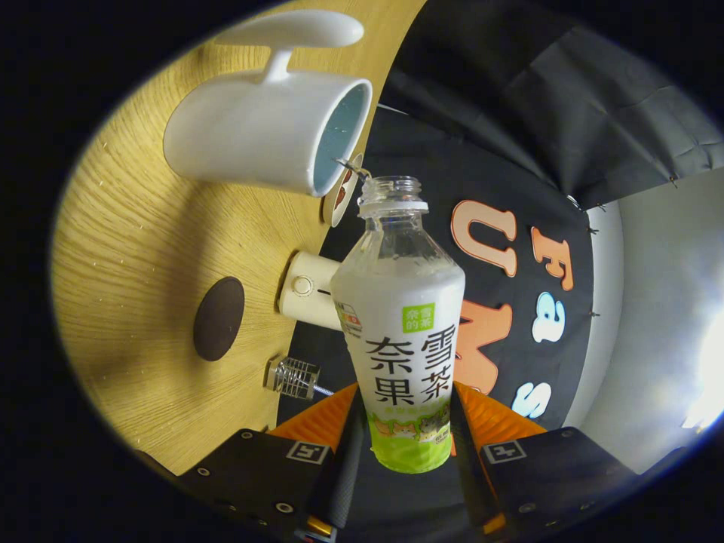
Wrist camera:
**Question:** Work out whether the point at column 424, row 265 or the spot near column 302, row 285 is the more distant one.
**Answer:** the spot near column 302, row 285

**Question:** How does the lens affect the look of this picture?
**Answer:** Strong fisheye distortion with dark corners

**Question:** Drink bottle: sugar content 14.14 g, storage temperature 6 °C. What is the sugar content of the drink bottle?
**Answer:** The drink bottle's sugar content is 14.14 g.

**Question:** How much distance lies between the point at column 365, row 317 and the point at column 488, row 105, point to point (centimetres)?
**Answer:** roughly 112.4 cm

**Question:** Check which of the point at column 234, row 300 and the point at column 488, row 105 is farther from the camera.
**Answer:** the point at column 488, row 105

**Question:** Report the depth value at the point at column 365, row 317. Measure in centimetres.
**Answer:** roughly 8.8 cm

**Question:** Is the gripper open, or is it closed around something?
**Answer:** It is closed around a bottle.

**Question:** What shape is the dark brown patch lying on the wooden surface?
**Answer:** It is a smooth oval.

